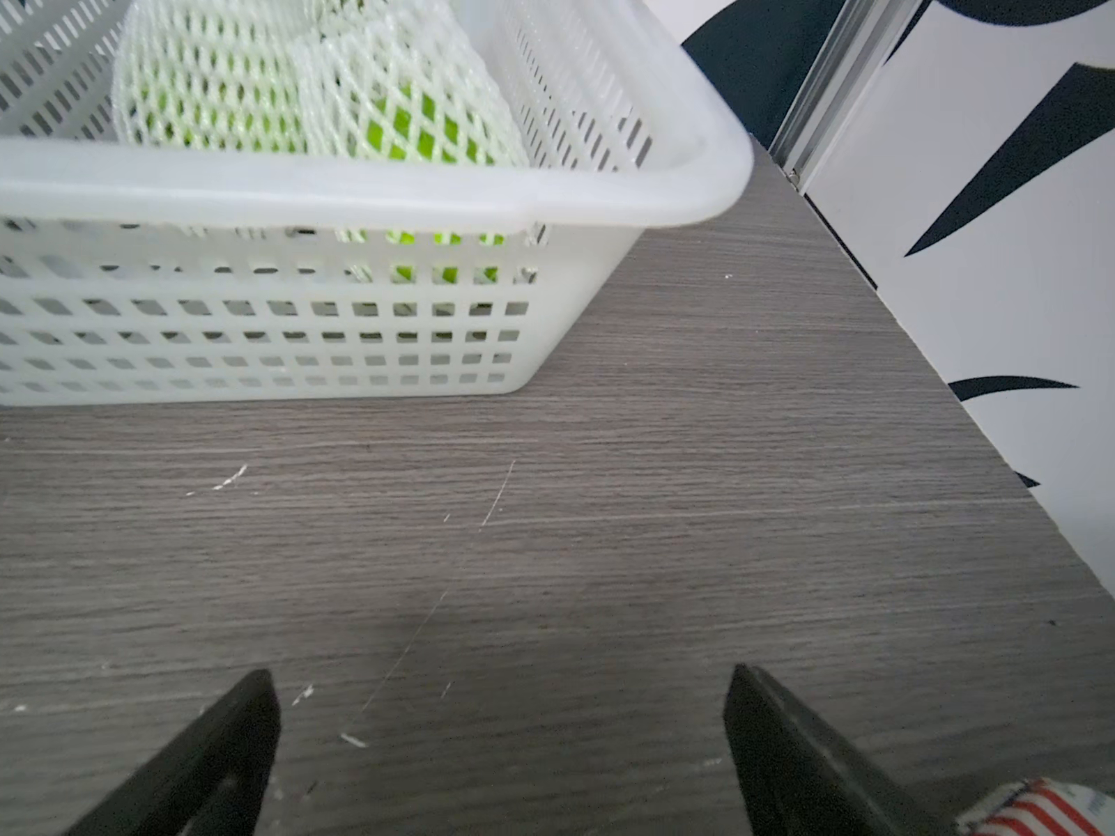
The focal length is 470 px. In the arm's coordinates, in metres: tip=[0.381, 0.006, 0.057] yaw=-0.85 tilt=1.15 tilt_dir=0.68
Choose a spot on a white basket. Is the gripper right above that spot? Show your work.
White basket: at (303, 193)
Spot straight below the gripper: (499, 728)
Gap right in the image ≈ -0.045 m
Gap up in the image ≈ 0.061 m
Image right, in the arm's axes = (cos(yaw), sin(yaw)) = (cos(-0.85), sin(-0.85)) = (0.660, -0.751)
Image up, in the arm's axes = (-sin(yaw), cos(yaw)) = (0.751, 0.660)
Move = gap right × image right + gap up × image up = -0.045 × (0.660, -0.751) + 0.061 × (0.751, 0.660) = (0.016, 0.074) m
Target = tip + move = (0.381, 0.006) + (0.016, 0.074) = (0.397, 0.080) m
Distance to move = √(0.016² + 0.074²) = 0.076 m
Lined up (within 0.02 m)? 0.076 ≥ 0.02, so no
